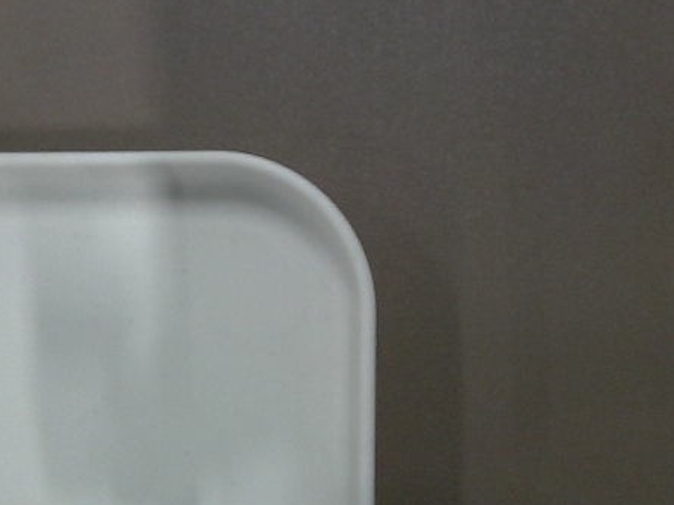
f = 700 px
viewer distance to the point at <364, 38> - 0.16 metres
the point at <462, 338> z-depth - 0.16 metres
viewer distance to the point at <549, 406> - 0.16 metres
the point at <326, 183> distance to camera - 0.16 metres
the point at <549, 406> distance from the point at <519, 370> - 0.01 metres
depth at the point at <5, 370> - 0.16 metres
